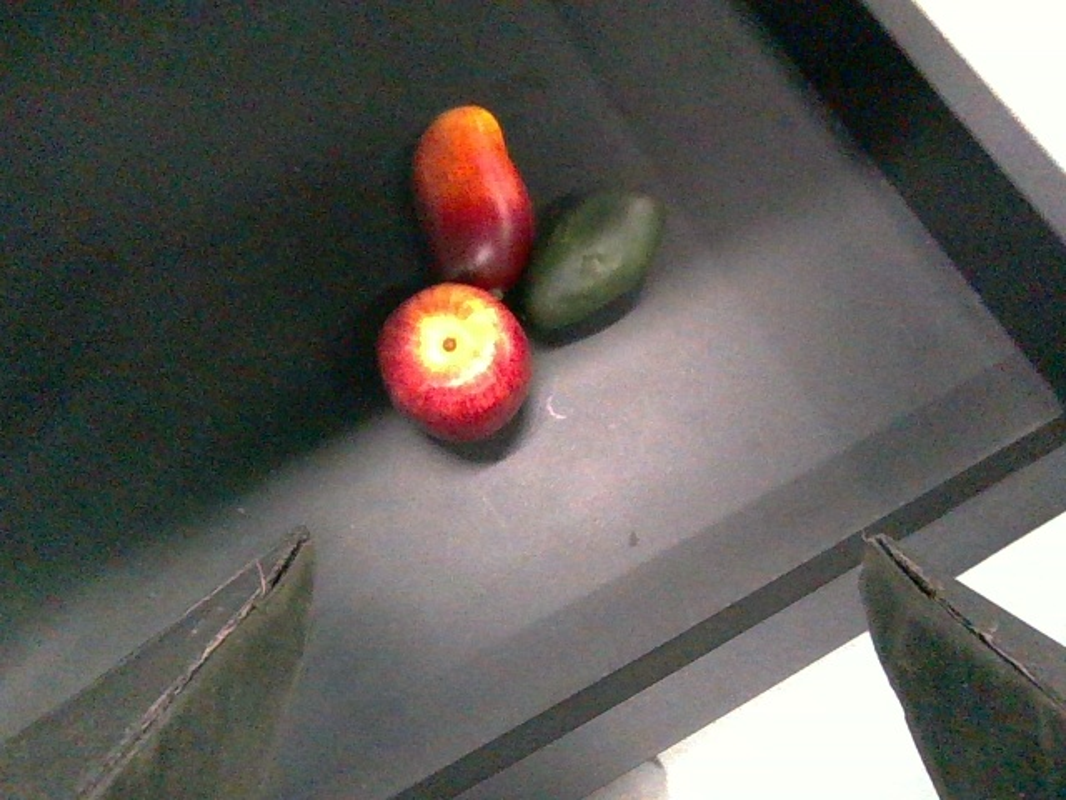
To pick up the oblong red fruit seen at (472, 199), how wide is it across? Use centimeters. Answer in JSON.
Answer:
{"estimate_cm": 6.0}
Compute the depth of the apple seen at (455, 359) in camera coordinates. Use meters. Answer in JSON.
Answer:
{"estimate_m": 0.303}
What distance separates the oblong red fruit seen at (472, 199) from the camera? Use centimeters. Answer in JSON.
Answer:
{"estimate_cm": 34.6}
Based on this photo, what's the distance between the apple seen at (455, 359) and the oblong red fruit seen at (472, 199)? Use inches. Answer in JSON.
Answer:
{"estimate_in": 3.8}
